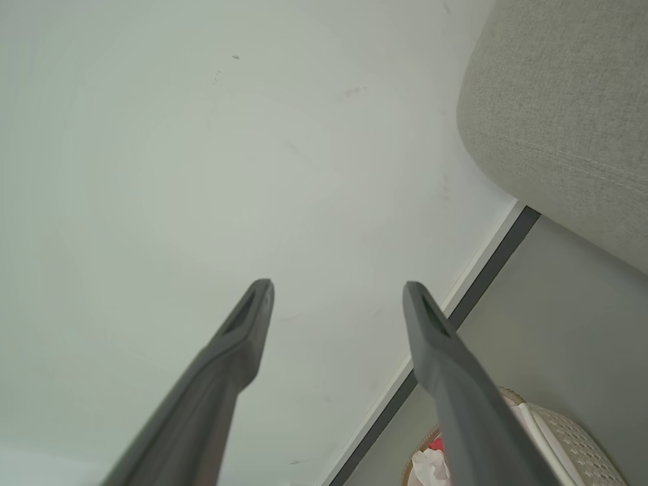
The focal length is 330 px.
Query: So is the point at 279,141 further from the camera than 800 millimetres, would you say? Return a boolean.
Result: False
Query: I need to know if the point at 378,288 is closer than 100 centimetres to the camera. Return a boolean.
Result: True
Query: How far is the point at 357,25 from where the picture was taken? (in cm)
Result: From where the picture was taken, the point at 357,25 is about 48.0 centimetres away.
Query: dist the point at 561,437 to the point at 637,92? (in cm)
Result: The estimated distance from the point at 637,92 to the point at 561,437 is 36.0 centimetres.
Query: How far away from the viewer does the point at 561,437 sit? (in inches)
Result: The depth of the point at 561,437 is 13.2 inches.
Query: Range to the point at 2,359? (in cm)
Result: In this image, the depth of the point at 2,359 is roughly 66.8 centimetres.
